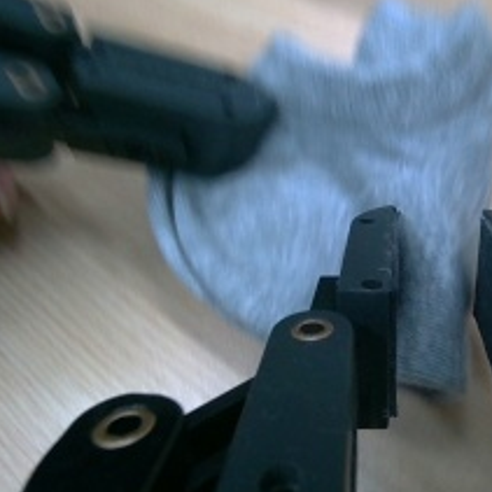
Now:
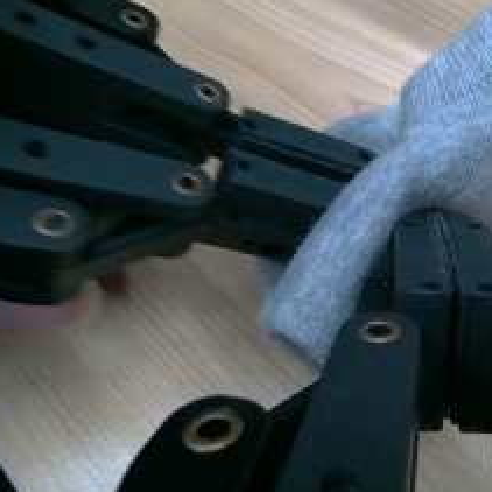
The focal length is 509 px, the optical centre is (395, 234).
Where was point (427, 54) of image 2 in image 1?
[327, 14]
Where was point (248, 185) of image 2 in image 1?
moved
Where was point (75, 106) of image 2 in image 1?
moved
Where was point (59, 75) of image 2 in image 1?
moved
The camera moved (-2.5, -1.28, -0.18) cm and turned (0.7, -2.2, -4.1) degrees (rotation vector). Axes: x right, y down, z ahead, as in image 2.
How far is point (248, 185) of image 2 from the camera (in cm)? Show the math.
Match in image 1: it moved, so can't triangulate
Depth ≈ 9.8 cm
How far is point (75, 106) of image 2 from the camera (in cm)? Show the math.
Match in image 1: it moved, so can't triangulate
Depth ≈ 10.0 cm
